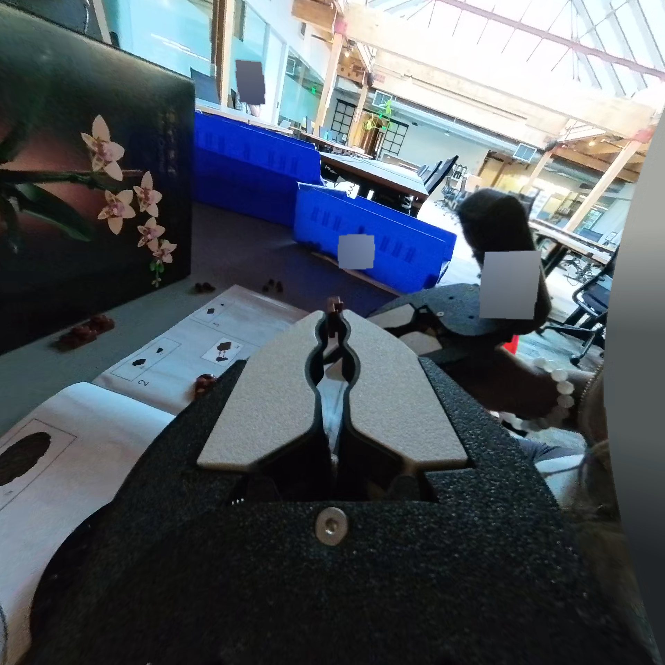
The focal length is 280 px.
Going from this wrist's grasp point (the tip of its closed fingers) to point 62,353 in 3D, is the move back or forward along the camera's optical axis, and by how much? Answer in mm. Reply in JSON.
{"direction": "forward", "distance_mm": 64}

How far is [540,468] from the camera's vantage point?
0.287 m

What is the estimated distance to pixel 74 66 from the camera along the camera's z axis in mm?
165

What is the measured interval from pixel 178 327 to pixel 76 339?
7.2cm

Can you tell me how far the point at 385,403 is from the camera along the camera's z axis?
0.258ft

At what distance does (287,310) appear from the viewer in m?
0.349

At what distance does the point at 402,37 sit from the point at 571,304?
533.7 cm

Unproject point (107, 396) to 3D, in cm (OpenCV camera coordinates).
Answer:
(-15.0, 4.3, 18.6)

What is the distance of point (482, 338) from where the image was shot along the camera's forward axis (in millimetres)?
202

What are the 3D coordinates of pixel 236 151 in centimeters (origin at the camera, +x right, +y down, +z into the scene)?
(-18.4, -34.6, 53.4)

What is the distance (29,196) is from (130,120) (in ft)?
0.295

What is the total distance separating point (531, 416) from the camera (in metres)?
0.245

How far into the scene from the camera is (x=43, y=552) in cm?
12.5

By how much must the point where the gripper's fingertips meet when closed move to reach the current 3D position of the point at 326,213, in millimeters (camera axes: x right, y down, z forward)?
(-11, -198, 339)

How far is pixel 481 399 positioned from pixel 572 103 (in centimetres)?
717.5

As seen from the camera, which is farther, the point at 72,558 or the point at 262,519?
the point at 72,558

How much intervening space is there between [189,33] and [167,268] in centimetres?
556.4

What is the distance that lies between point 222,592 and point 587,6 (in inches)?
296.77

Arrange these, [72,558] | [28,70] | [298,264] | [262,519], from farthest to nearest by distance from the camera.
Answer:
[298,264]
[28,70]
[72,558]
[262,519]

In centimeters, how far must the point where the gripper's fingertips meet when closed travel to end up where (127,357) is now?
18.3

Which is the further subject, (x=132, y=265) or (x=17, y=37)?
(x=132, y=265)

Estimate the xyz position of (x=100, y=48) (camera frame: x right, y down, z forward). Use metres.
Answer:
(-0.144, -0.176, 0.173)

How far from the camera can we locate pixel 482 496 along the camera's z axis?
0.188 feet

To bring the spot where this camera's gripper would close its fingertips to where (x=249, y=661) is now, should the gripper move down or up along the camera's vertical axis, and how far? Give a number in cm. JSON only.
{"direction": "down", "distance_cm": 5.2}

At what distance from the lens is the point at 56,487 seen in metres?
0.144

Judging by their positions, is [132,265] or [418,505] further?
[132,265]

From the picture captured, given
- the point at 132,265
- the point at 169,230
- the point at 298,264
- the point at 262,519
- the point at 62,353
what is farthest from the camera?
the point at 298,264
